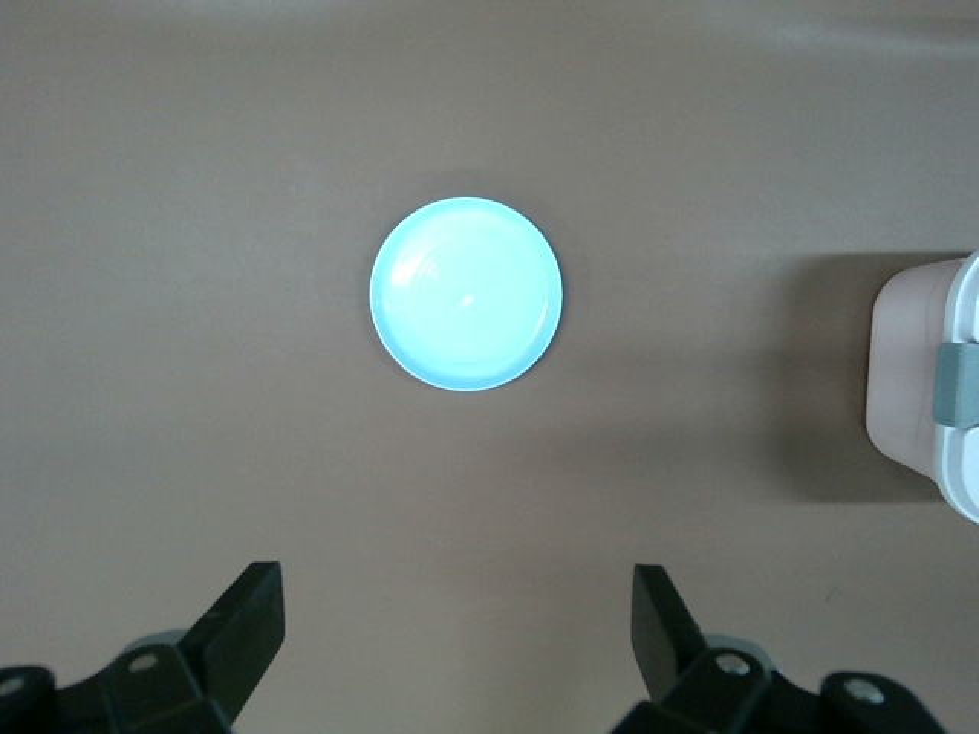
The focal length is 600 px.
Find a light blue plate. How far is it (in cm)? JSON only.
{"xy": [468, 294], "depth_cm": 58.3}
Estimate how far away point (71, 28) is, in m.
0.56
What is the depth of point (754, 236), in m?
0.58
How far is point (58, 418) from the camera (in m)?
0.60
